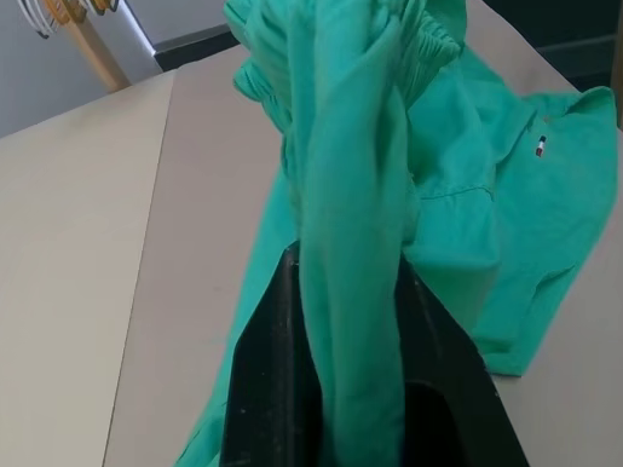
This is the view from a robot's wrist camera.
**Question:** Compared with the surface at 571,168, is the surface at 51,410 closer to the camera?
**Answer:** nope

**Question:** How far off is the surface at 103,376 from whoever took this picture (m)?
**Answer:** 0.330 meters

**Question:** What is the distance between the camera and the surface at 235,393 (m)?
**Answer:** 0.062 meters

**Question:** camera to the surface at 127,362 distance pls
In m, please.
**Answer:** 0.332 meters

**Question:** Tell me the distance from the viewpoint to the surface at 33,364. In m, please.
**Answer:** 0.359 meters

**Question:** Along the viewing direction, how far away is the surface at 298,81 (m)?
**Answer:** 0.072 meters

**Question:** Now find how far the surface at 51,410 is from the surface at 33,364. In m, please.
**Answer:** 0.054 meters

